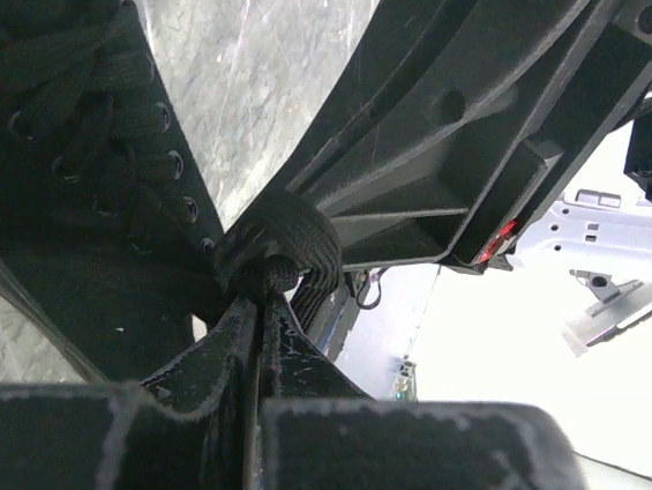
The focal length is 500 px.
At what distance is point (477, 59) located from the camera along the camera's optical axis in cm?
12.1

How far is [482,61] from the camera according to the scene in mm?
120

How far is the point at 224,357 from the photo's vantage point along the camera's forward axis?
0.090 meters

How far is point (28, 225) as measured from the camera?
0.137 meters

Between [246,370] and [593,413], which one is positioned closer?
[246,370]

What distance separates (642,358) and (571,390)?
0.294 metres

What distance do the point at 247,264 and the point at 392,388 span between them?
2.738 feet

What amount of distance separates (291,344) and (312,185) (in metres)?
0.054

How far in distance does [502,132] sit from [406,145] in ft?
0.101

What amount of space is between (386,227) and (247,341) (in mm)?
82

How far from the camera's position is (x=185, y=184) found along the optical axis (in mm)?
169

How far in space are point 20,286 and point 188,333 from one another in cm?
6.9

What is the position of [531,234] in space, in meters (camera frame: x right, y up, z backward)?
(0.185, 0.010, -0.467)

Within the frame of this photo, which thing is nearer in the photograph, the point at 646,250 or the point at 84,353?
the point at 84,353

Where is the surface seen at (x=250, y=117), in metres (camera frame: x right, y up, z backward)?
(-0.045, 0.077, -0.295)

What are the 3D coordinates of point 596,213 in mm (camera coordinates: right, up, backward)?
(231, 27, -446)

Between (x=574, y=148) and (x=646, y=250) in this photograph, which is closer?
(x=574, y=148)

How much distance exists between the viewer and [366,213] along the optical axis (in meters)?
0.149

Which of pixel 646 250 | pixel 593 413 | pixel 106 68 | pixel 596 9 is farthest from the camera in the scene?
pixel 593 413

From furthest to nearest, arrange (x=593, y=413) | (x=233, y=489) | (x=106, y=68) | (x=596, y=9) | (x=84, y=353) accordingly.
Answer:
(x=593, y=413) → (x=84, y=353) → (x=106, y=68) → (x=596, y=9) → (x=233, y=489)

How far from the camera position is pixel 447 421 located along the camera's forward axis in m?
0.034

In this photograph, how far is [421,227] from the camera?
0.575ft

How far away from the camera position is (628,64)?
129mm
